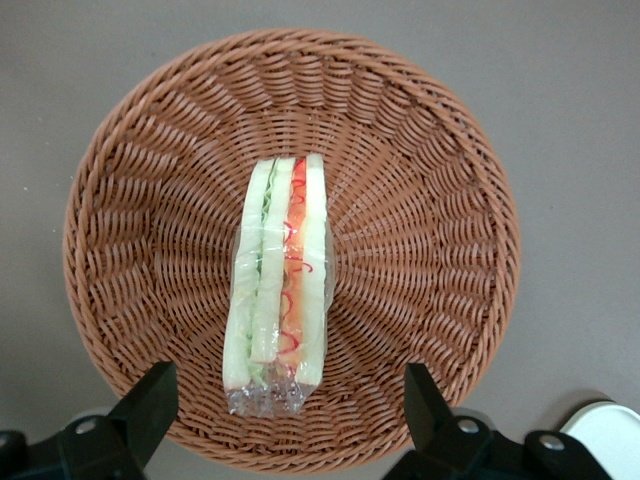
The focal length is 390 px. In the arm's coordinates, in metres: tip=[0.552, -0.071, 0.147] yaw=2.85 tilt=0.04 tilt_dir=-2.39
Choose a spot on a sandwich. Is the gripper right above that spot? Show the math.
Sandwich: pixel (277, 286)
Going straight down, the gripper lands at: (296, 348)
Offset right in the image ~ -0.010 m
Offset up in the image ~ 0.026 m
Image right, in the arm's axes = (cos(yaw), sin(yaw)) = (cos(2.85), sin(2.85)) = (-0.958, 0.287)
Image up, in the arm's axes = (-sin(yaw), cos(yaw)) = (-0.287, -0.958)
Move = offset right * image right + offset up * image up = -0.010 * (-0.958, 0.287) + 0.026 * (-0.287, -0.958) = (0.002, -0.028) m
Goal = tip + move = (0.552, -0.071) + (0.002, -0.028) = (0.554, -0.099) m
Length of the move = sqrt(0.002**2 + (-0.028)**2) = 0.028 m
Lined up (within 0.02 m)? 0.028 >= 0.02, so no
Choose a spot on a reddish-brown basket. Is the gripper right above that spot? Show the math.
Reddish-brown basket: pixel (429, 250)
Going straight down, the gripper lands at: (296, 348)
Offset right in the image ~ 0.096 m
Offset up in the image ~ 0.031 m
Image right, in the arm's axes = (cos(yaw), sin(yaw)) = (cos(2.85), sin(2.85)) = (-0.958, 0.287)
Image up, in the arm's axes = (-sin(yaw), cos(yaw)) = (-0.287, -0.958)
Move = offset right * image right + offset up * image up = 0.096 * (-0.958, 0.287) + 0.031 * (-0.287, -0.958) = (-0.101, -0.002) m
Goal = tip + move = (0.552, -0.071) + (-0.101, -0.002) = (0.451, -0.073) m
Length of the move = sqrt((-0.101)**2 + (-0.002)**2) = 0.101 m
Lined up (within 0.02 m)? 0.101 >= 0.02, so no
